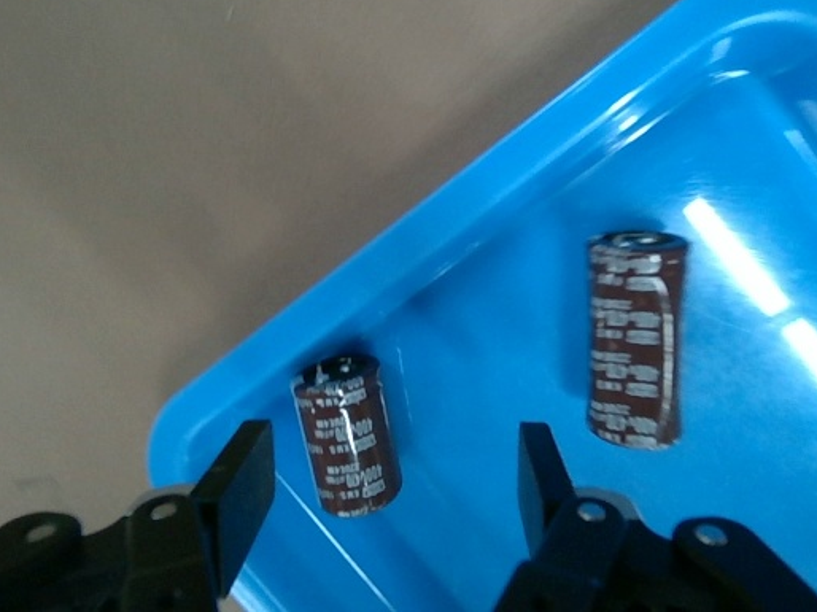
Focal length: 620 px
[request] How wide is the dark brown capacitor at x=638, y=266 from the gripper's point of view in cm? Leave out the unit.
[reply] 2.4
[request] Please tell me how long the dark brown capacitor at x=638, y=266 is. Answer in cm. Leave out the unit.
[reply] 6.3
[request] Can you measure the tray at x=762, y=126 to the dark brown capacitor at x=638, y=266 in cm? Leave out the unit.
[reply] 6.1
